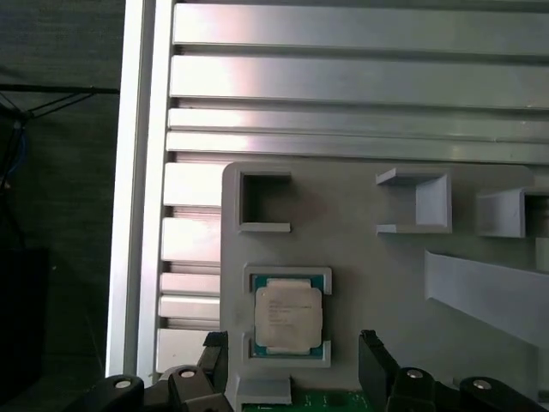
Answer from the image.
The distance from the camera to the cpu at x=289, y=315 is 219 mm.
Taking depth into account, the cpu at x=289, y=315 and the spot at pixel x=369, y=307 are 57 mm apart.
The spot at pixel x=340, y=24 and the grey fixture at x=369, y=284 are 189 mm apart.
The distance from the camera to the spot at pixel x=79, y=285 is 1095 mm.
